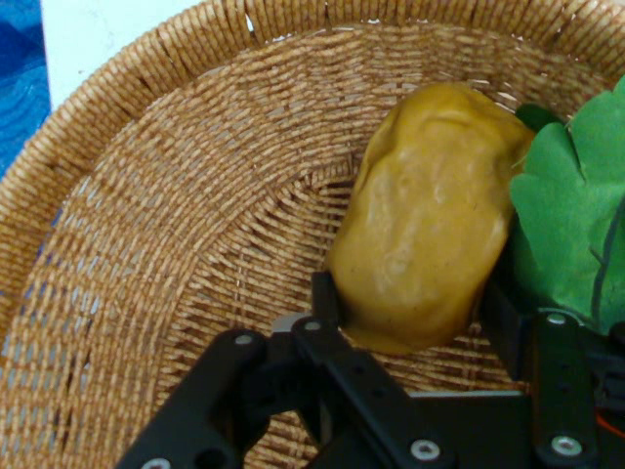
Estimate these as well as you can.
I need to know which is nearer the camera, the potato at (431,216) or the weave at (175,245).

The potato, I think.

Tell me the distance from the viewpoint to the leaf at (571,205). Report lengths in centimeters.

The leaf at (571,205) sits about 15.1cm away.

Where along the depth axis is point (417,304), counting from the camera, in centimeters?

It's about 17.0cm away.

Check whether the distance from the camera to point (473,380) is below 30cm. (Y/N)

Y

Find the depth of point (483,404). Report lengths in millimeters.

It's 117mm away.

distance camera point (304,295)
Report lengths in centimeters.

I'd say 24.1cm.

